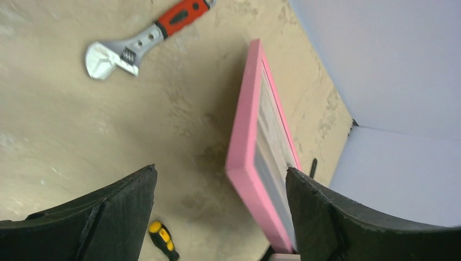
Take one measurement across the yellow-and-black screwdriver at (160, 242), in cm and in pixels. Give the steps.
Real size ≈ 2.8 cm
Endpoints: (155, 245), (171, 238)
Apparent size = √((171 − 155)² + (245 − 238)²) = 17 px
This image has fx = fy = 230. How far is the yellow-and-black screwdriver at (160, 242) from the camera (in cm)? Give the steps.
Distance from the camera = focal length × real size ÷ apparent size = 230 × 2.8 ÷ 17 = 37.9 cm
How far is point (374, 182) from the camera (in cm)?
85.9
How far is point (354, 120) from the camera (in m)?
0.976
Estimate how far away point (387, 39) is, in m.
0.544
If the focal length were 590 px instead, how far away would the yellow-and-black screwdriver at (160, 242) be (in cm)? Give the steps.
Distance from the camera = focal length × real size ÷ apparent size = 590 × 2.8 ÷ 17 = 97.2 cm
